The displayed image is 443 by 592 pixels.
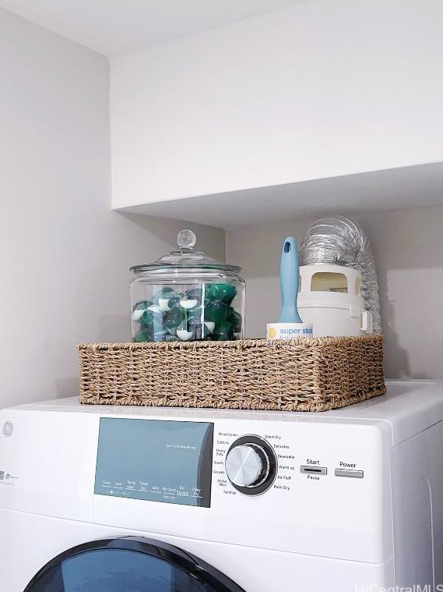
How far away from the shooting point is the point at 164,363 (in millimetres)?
1262

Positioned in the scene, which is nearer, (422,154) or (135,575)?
(135,575)

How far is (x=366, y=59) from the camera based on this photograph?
53.0 inches

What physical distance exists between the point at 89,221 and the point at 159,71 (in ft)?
1.29

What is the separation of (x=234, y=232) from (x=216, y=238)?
0.06m

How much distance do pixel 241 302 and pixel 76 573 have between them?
0.62 m

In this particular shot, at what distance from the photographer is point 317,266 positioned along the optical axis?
1599 millimetres

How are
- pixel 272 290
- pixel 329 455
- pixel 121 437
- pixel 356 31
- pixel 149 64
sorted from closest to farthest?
pixel 329 455
pixel 121 437
pixel 356 31
pixel 149 64
pixel 272 290

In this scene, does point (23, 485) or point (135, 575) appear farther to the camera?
point (23, 485)

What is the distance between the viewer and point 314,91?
1.41 meters

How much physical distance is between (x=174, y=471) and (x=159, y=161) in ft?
2.63

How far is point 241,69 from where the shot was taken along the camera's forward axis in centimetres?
150

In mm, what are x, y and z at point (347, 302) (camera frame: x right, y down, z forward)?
(293, 14, 1573)

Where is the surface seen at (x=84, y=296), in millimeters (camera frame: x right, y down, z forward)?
(-329, 2, 1624)

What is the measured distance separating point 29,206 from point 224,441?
739 mm

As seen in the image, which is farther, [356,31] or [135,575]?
[356,31]

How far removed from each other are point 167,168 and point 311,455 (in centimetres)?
86

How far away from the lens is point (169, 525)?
1.06 meters

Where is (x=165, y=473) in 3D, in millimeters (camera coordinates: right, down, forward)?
(-90, 285, 1085)

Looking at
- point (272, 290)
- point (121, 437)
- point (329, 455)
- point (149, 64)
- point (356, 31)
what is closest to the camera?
point (329, 455)

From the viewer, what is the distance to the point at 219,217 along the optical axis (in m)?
1.85

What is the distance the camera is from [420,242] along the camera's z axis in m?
1.76

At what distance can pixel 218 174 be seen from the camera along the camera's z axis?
1528 millimetres
